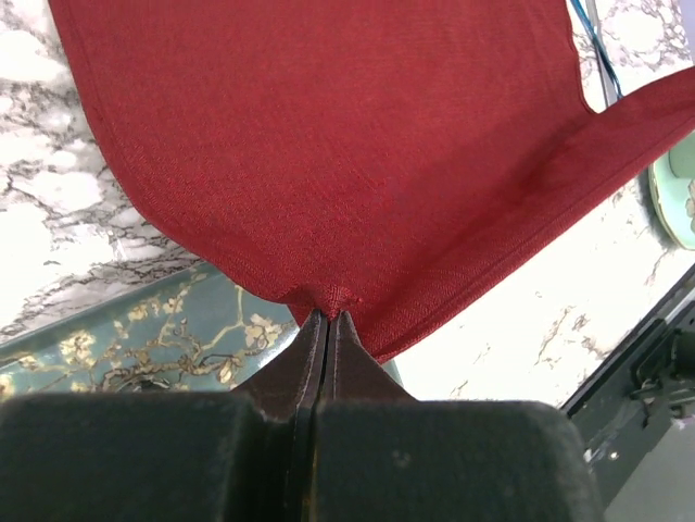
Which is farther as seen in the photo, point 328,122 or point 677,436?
point 677,436

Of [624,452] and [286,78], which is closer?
[286,78]

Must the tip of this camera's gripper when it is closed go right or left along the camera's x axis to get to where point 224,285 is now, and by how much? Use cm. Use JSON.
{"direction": "left", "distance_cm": 7.4}

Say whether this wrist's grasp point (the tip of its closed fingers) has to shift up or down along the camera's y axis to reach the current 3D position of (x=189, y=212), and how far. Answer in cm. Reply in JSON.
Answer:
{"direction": "up", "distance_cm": 5.1}

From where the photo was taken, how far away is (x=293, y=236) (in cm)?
27.7

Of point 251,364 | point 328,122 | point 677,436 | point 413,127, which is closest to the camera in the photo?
point 251,364

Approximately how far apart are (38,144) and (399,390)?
248 millimetres

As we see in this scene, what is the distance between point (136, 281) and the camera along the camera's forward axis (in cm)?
25.0

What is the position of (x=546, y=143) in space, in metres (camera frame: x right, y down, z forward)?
(0.185, -0.116, 0.398)

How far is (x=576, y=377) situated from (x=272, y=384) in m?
0.47

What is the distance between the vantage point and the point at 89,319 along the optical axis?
234mm

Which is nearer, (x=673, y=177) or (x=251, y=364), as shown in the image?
(x=251, y=364)

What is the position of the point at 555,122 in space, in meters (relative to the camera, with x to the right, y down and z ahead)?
(0.202, -0.142, 0.416)

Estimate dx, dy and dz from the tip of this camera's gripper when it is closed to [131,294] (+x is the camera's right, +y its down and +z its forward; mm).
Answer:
(-121, -2, 97)

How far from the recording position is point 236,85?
26.9 centimetres

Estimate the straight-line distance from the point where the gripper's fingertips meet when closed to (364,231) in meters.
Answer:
0.15

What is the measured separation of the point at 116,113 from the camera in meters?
0.24

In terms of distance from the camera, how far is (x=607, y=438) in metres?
0.48

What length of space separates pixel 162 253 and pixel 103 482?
0.25 m

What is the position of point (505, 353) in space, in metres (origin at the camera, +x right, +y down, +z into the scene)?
(0.149, 0.084, 0.407)

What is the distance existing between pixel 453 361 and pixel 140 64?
1.046 ft

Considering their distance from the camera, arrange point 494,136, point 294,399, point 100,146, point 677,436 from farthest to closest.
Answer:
1. point 677,436
2. point 494,136
3. point 100,146
4. point 294,399

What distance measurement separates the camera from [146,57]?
24.6 centimetres

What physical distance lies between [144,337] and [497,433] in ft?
0.83

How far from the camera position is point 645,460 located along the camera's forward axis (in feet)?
1.72

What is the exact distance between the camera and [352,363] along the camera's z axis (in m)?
0.09

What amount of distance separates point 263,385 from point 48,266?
0.690ft
